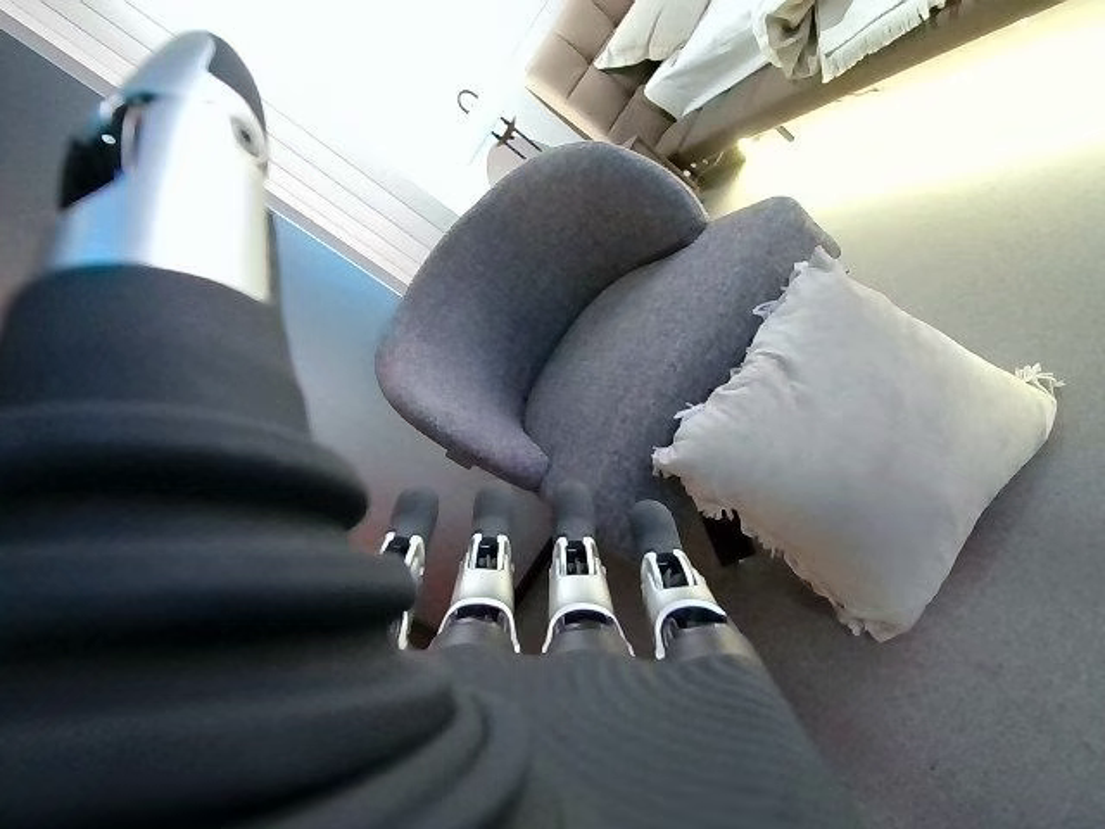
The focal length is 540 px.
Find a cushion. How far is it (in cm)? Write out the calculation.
Position in the image: (860, 439)
Edges: (775, 550), (936, 330)
Span in the image = sqrt((936 - 775)^2 + (550 - 330)^2) = 273 px
Physical span: about 34.5 cm
Distance = focal length * physical span / span in the image = 540 * 34.5 / 273 = 68.2 cm
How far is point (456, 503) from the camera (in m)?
1.485
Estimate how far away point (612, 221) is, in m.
1.142
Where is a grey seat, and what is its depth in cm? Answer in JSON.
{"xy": [580, 306], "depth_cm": 128.7}
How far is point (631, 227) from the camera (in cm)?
112.3
